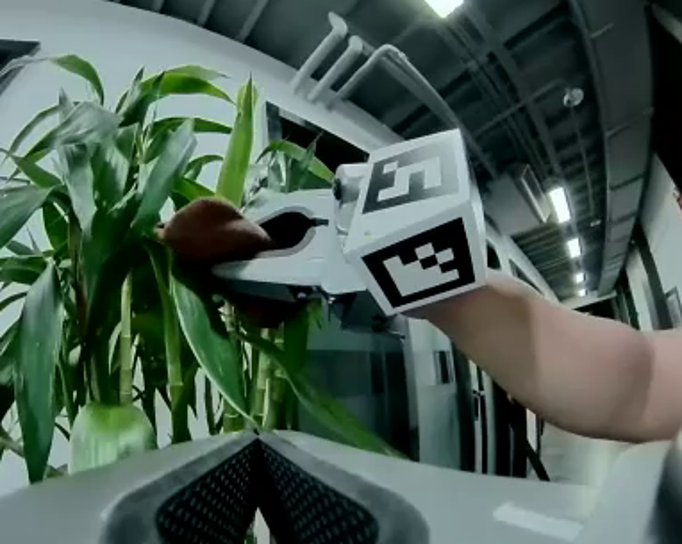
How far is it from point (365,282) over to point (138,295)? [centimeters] around 23.7 centimetres
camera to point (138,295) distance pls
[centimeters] around 22.9 centimetres
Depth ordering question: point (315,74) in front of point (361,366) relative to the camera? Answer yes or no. no
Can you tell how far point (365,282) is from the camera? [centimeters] around 15.5 centimetres
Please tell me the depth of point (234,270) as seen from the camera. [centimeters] around 19.1 centimetres
